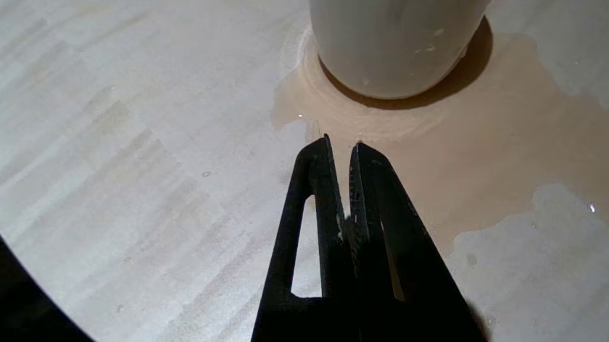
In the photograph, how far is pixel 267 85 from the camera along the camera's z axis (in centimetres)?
22.9

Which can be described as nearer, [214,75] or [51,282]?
[51,282]

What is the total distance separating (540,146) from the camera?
0.694ft

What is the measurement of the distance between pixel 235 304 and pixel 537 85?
173 millimetres

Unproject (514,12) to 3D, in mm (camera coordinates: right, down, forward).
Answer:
(109, -82, 240)

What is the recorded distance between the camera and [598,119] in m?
0.216

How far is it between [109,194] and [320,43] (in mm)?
114

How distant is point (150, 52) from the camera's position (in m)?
0.239

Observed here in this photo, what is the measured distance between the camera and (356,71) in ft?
0.645

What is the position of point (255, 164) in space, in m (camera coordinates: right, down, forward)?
(-0.022, -0.003, 0.212)

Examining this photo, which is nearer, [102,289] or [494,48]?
[102,289]

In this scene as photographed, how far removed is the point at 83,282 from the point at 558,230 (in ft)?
0.658

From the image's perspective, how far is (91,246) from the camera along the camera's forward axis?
19.8cm

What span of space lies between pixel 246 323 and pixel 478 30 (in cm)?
18.1

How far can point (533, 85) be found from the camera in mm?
223

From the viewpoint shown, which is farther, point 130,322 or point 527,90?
point 527,90

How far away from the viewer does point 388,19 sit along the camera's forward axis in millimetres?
158

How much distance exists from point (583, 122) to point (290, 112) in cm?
13.8

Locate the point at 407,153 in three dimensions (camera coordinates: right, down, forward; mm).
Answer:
(47, -8, 213)

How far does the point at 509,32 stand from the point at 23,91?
245 millimetres

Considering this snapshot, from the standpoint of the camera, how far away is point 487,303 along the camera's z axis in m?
0.187
